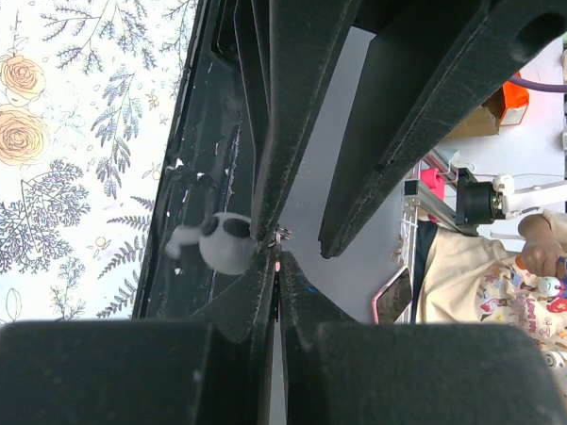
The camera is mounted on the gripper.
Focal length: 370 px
camera range to point [566, 331] = 88.1 centimeters.
point [476, 274] range from camera = 95.7 centimeters.
camera range to point [521, 325] = 91.9 centimeters.
front-most of point [291, 75], point [168, 192] = Point [291, 75].
nearest pick (point [38, 59], point [469, 149]) = Point [38, 59].
